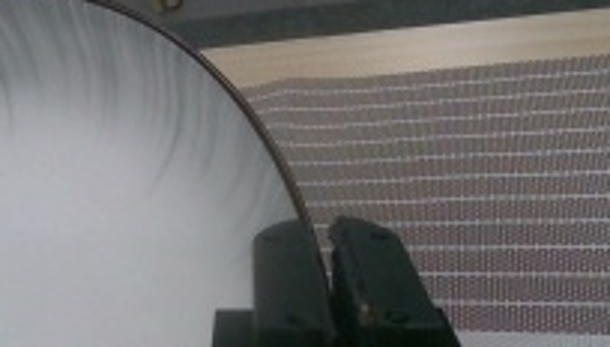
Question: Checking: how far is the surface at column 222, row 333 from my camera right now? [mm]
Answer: I'd say 82 mm.

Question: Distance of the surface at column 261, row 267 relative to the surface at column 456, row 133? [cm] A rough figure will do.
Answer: About 23 cm.

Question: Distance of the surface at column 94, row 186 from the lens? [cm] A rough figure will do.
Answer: Close to 17 cm.

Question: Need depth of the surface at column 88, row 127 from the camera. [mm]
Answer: That's 167 mm.

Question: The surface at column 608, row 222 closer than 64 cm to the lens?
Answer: Yes.

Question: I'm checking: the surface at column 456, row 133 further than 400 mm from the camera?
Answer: No.

